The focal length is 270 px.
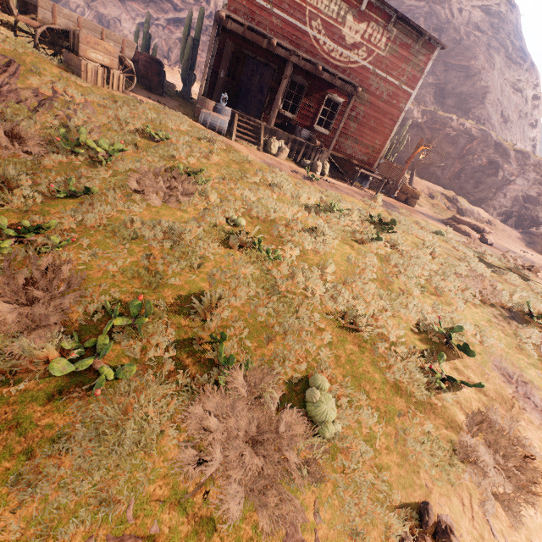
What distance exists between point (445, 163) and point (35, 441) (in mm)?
33053

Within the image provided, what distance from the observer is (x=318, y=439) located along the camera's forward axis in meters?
3.01

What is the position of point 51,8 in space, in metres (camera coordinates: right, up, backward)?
(-6.18, 7.37, -7.62)

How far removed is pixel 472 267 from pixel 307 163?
7.68 meters

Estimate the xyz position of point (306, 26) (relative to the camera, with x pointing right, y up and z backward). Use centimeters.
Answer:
(157, 1068, -1185)

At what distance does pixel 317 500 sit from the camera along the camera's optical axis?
9.27 ft

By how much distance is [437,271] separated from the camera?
712 centimetres

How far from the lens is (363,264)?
6.25 meters

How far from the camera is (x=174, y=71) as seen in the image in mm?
30844

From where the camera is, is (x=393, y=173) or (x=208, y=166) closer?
(x=208, y=166)

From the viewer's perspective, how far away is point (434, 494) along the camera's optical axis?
10.7ft

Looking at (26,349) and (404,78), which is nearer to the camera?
(26,349)

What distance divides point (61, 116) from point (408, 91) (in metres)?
15.3

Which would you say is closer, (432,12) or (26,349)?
(26,349)

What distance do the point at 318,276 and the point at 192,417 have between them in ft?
11.7

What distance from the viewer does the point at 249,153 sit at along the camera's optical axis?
9.38m

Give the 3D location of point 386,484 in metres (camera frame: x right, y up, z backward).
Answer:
(1.29, -2.39, -3.04)

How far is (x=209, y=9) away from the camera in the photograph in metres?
34.0

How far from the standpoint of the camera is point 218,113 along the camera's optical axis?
10516 millimetres

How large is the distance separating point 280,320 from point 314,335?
24.1 inches

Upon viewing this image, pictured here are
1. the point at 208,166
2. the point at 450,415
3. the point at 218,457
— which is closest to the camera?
the point at 218,457

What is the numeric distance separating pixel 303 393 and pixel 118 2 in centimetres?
4754

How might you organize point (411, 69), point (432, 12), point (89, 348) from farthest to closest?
point (432, 12), point (411, 69), point (89, 348)
